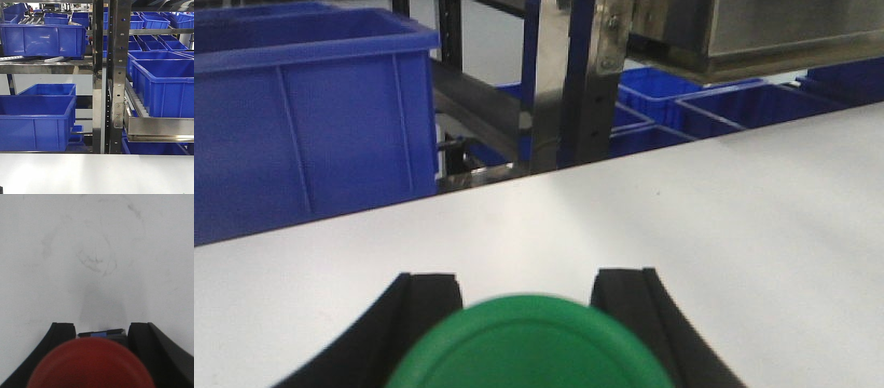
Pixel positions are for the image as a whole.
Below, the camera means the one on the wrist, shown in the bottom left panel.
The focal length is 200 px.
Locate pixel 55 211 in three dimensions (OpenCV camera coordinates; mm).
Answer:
(-32, -62, 154)

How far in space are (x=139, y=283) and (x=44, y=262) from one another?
74 mm

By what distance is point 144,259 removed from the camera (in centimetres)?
15.3

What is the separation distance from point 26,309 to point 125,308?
0.242 feet

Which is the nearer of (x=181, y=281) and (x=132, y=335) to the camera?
(x=132, y=335)

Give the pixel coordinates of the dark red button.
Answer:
[90, 366]

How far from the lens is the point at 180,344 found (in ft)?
0.489

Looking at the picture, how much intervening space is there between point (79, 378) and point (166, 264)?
0.115 metres

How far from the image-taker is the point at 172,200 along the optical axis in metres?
0.154

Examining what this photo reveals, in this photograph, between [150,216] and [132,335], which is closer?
[132,335]

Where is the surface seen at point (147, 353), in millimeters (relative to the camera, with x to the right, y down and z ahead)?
(22, 28, 89)

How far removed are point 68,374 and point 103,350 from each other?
14 millimetres

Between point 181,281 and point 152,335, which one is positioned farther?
point 181,281

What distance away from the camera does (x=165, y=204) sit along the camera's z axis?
0.154 meters

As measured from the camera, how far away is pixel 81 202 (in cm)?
15.6

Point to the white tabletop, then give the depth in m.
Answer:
[175, 255], 0.152 m

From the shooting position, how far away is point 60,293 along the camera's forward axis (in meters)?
0.151

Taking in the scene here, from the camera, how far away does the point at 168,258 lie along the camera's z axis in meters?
0.152

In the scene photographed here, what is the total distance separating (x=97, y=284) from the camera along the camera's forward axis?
6.06 inches
